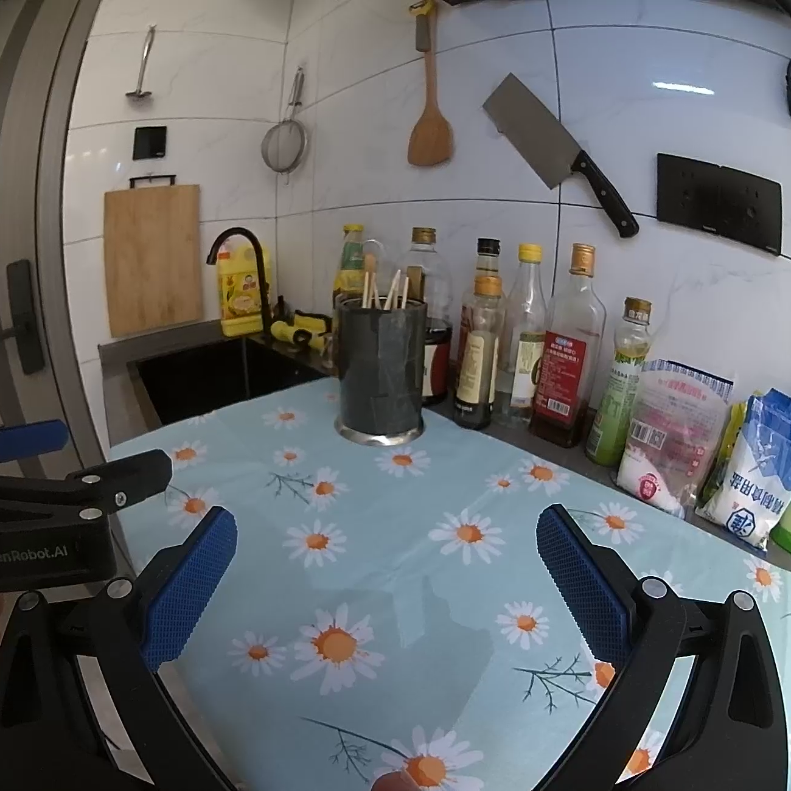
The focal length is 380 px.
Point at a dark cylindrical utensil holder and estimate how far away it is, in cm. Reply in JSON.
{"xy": [381, 344], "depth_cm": 40.8}
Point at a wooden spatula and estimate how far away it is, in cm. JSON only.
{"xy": [431, 141], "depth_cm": 51.0}
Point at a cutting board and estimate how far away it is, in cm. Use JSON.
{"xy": [154, 281], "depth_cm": 76.2}
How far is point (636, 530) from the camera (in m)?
0.297
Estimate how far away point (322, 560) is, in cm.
28.3
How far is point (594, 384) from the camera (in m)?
0.445
